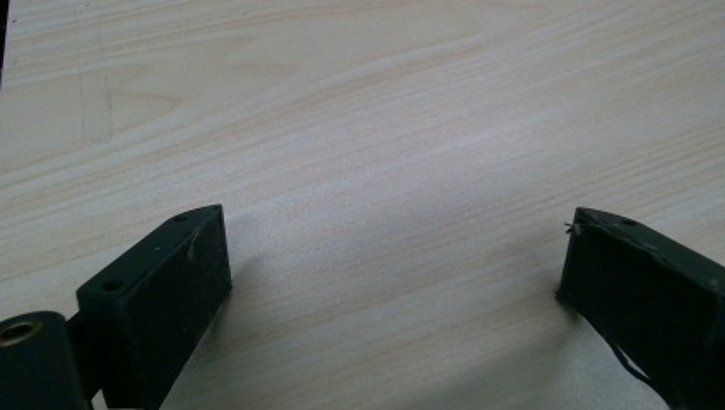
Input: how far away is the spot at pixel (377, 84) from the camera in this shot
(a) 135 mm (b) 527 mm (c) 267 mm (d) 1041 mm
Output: a
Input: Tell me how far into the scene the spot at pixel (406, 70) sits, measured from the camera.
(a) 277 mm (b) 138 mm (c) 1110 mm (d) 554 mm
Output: b
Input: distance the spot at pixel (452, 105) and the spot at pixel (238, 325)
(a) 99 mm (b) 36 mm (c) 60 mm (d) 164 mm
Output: a
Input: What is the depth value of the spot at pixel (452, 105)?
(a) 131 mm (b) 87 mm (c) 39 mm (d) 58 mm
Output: a
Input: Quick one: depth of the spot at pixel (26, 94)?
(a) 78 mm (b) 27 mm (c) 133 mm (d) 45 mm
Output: c
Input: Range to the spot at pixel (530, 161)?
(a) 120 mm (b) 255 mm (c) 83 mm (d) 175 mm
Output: a
